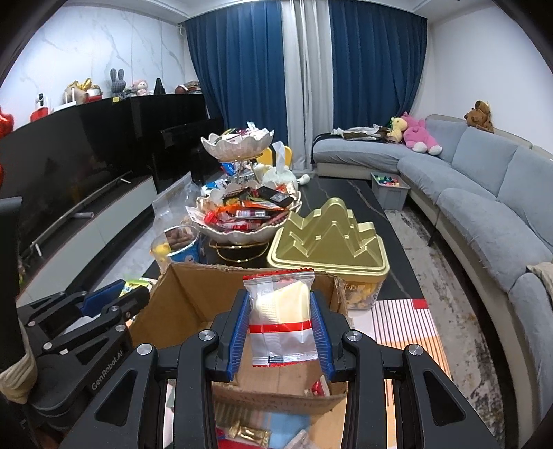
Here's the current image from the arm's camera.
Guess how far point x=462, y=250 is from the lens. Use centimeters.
75.7 centimeters.

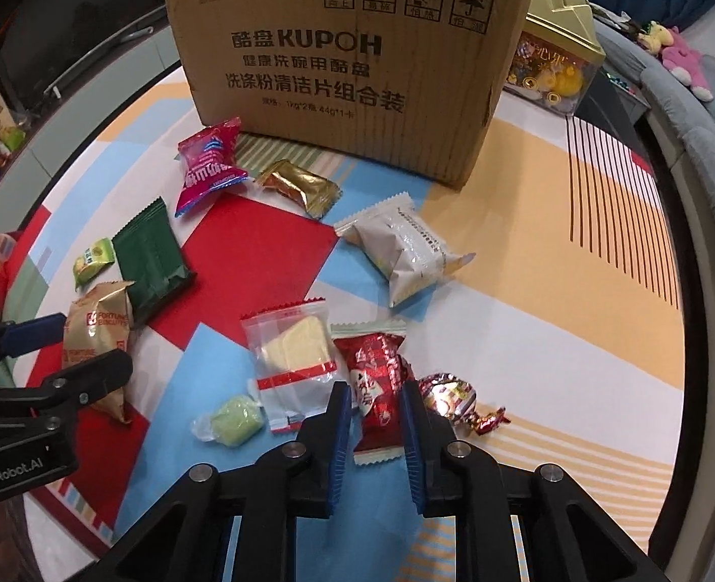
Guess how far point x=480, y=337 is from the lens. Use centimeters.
15.5 centimeters.

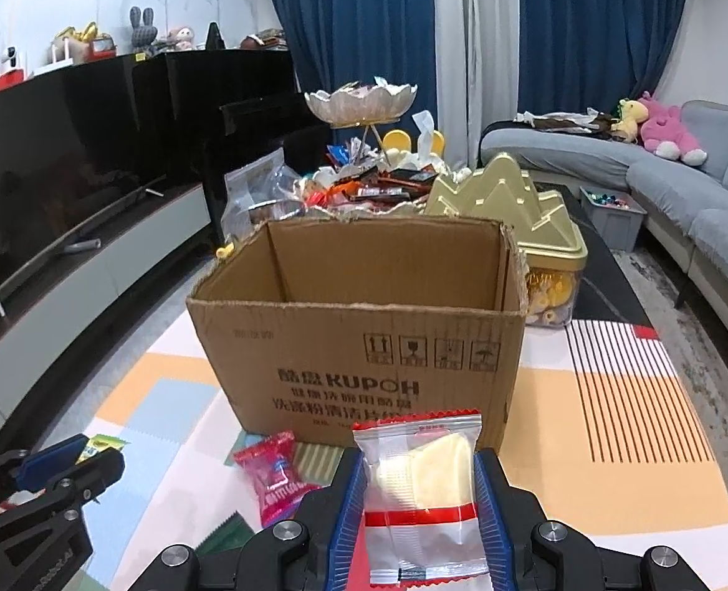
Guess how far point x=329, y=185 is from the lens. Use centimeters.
71.4 centimeters.

